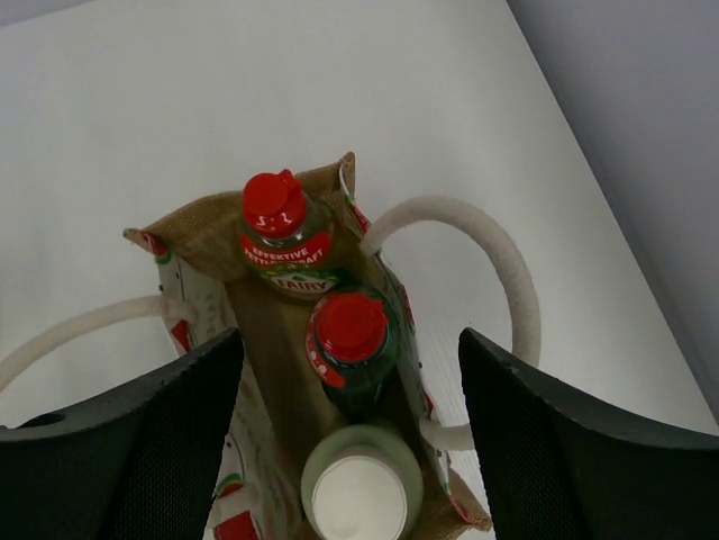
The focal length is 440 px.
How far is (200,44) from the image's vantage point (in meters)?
0.456

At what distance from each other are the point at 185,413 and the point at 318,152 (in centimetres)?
35.9

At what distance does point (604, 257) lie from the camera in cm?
39.9

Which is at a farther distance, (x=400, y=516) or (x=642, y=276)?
(x=642, y=276)

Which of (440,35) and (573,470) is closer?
(573,470)

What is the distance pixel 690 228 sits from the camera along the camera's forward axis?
360 millimetres

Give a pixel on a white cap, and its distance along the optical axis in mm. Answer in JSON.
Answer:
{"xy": [360, 492], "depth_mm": 215}

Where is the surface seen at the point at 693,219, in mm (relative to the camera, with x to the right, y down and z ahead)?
(272, -44, 354)

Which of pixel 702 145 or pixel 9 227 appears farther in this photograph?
pixel 9 227

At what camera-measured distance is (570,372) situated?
0.376 meters

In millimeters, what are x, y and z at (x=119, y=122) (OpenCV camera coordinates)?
(-240, -152, 437)

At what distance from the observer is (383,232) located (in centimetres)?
21.5

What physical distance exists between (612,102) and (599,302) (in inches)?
7.13

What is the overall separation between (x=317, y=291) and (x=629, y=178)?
0.310 m

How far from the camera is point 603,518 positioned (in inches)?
2.51

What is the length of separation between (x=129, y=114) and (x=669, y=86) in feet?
1.579

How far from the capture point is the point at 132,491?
76 mm

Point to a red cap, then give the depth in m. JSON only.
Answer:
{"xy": [281, 231], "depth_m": 0.212}

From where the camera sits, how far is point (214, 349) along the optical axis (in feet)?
0.390
